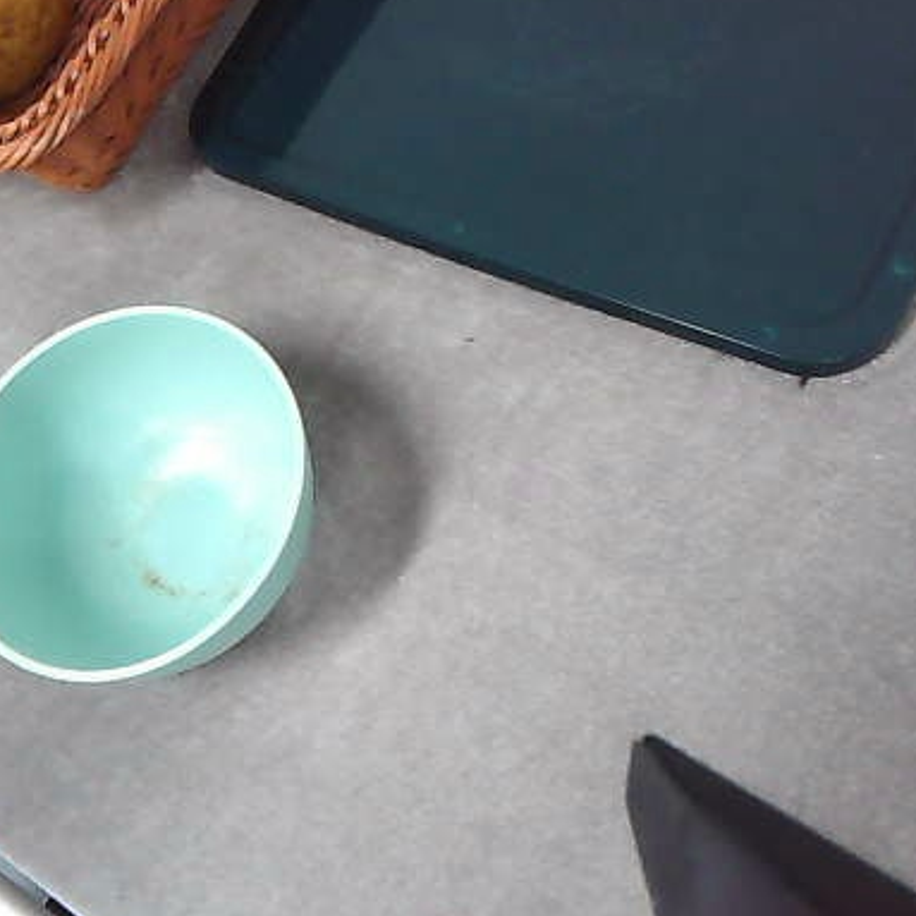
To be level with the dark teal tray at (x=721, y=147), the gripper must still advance 0.269m.
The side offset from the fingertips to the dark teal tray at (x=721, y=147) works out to 0.137m right.
